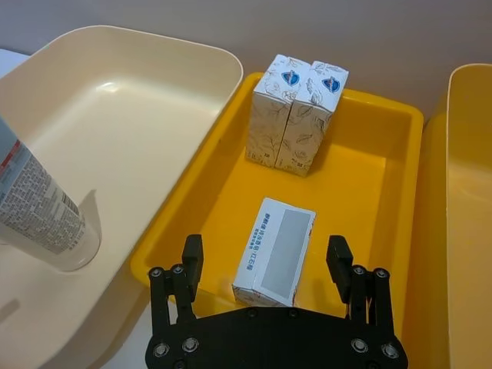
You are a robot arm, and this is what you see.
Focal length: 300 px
Can you tell whether the carton @ (317,99) is broader than 0.082 m?
[A] No
[B] Yes
-> A
The big yellow bin @ (357,187) and the carton @ (317,99): which is further from the camera?
[A] the big yellow bin
[B] the carton
-> A
The carton @ (317,99) from the big yellow bin @ (357,187), distance?
[A] 0.077 m
[B] 0.120 m
-> B
What is the maximum extent of the carton @ (317,99)?
[A] 0.111 m
[B] 0.048 m
[C] 0.073 m
[D] 0.032 m
-> A
